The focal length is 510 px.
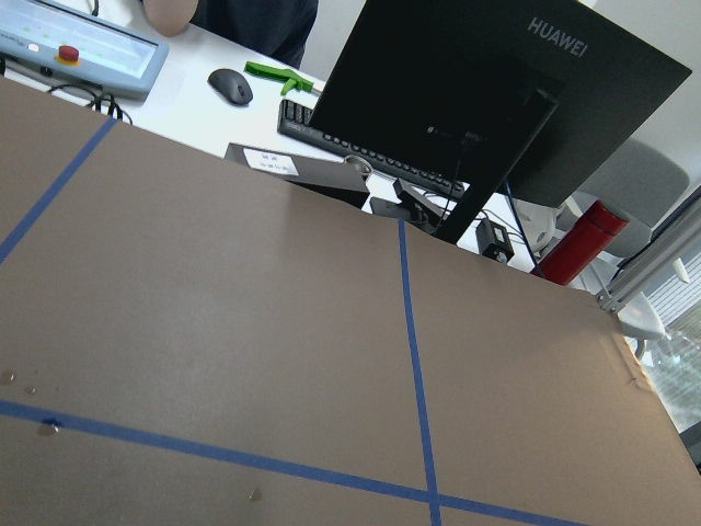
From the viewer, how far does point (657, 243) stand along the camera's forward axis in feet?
2.436

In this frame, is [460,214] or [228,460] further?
[460,214]

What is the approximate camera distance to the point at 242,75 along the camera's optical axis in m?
1.036

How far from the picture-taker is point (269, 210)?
0.622 metres

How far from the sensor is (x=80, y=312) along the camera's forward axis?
0.415 m

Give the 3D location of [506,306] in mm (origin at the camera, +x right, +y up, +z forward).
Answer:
(217, -63, 704)

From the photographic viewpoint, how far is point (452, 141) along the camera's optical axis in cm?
80.8

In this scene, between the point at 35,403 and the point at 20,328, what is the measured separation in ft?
0.220

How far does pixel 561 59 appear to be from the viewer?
72.6 cm

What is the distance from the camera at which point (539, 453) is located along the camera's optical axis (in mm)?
528

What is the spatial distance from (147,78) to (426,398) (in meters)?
0.716

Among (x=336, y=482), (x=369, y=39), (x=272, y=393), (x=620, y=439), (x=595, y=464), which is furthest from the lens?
(x=369, y=39)

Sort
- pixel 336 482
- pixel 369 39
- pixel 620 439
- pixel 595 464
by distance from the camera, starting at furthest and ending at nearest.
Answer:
pixel 369 39 > pixel 620 439 > pixel 595 464 > pixel 336 482

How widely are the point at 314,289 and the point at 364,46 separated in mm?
350

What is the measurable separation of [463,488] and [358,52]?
21.67 inches

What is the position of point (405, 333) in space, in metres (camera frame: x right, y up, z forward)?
(0.062, -0.082, 0.572)

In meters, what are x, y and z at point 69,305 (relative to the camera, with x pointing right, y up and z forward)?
(-0.232, -0.036, 0.416)

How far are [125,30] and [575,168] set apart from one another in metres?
0.870

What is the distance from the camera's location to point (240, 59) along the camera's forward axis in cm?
116.4

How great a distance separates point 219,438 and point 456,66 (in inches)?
22.93

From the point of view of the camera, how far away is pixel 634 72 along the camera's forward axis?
0.759 meters

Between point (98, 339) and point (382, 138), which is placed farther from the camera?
point (382, 138)

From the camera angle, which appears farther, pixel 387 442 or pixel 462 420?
pixel 462 420
